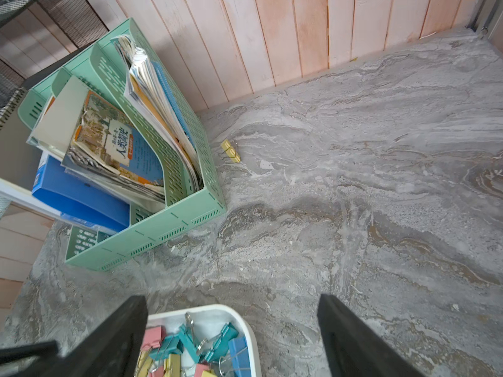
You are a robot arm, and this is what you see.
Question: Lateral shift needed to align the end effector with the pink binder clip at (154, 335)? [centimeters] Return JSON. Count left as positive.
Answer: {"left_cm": 12.9}

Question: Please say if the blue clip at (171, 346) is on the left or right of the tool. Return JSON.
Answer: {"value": "left"}

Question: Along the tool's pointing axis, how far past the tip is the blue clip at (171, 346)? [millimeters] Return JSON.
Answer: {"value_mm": 126}

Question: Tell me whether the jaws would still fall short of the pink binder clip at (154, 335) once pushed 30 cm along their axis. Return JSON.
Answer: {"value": false}

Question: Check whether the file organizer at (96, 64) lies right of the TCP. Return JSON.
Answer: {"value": false}

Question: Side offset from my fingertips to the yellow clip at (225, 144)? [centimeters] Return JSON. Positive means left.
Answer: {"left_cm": 2.1}

